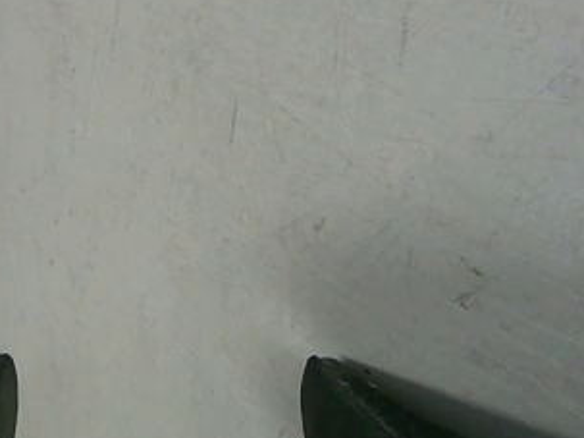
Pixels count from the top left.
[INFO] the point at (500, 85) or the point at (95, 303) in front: The point at (500, 85).
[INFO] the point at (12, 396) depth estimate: 142 mm.
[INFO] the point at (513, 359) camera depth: 116 mm.
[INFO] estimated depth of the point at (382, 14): 131 mm.
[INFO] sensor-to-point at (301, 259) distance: 154 mm.
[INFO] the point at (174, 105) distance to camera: 191 mm.
